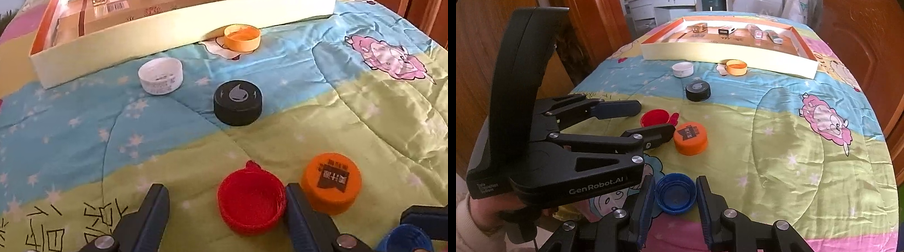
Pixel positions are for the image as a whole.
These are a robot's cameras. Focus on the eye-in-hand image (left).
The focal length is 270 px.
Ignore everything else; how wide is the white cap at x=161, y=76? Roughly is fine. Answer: Probably around 3 cm.
